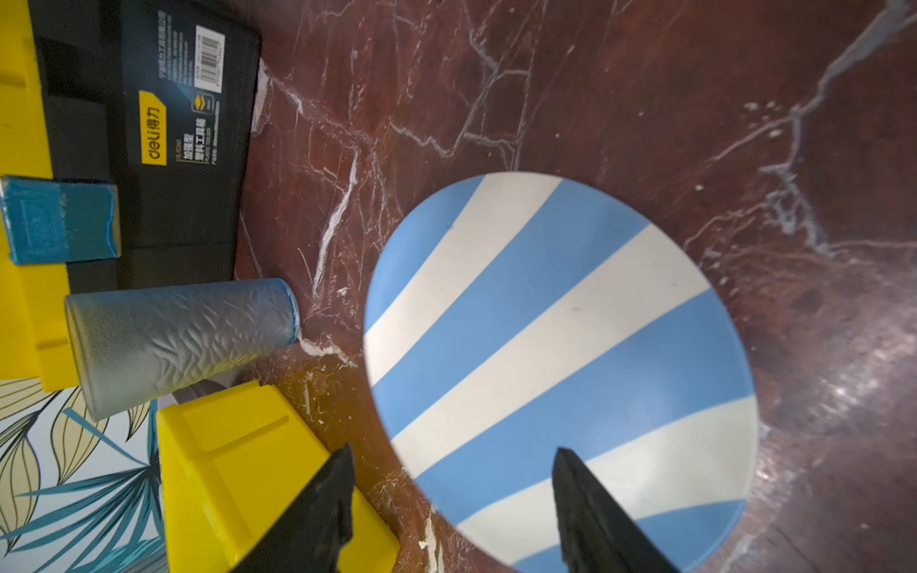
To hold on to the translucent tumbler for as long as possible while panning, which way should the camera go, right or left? left
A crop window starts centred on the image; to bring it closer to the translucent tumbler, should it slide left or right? left
